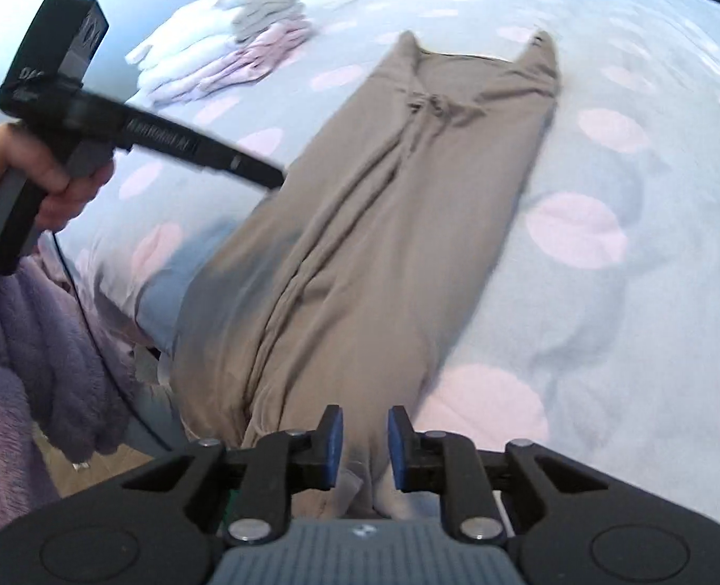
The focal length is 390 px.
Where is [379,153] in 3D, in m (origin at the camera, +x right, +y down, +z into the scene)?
(0.015, -0.112, 0.305)

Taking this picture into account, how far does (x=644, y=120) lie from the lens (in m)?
0.281

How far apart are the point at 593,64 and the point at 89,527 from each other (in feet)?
1.841

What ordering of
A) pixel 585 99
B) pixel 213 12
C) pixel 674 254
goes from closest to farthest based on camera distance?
pixel 674 254
pixel 585 99
pixel 213 12

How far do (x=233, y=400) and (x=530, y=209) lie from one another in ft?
0.752

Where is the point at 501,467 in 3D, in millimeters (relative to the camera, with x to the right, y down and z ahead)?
(33, 41, 82)

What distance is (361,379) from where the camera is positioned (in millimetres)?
203

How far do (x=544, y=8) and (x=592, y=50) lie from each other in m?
0.247

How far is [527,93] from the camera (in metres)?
0.300

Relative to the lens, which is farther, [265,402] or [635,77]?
[635,77]

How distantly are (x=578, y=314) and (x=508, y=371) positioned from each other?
0.177ft

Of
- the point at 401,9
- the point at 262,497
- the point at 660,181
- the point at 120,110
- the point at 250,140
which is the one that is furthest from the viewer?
the point at 401,9

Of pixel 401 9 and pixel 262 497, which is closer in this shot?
pixel 262 497

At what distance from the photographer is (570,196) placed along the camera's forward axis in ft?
0.800

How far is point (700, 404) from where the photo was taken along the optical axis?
14.3 cm

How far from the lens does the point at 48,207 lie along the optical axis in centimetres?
18.4

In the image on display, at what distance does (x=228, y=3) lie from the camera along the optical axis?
447mm

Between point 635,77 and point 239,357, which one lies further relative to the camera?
point 635,77

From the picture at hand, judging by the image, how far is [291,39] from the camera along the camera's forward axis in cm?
56.6

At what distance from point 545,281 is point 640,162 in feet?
0.531

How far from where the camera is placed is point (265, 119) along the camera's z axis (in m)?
0.426

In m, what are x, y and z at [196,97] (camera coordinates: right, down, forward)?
(-0.271, -0.327, 0.556)

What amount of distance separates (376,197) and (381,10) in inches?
24.23
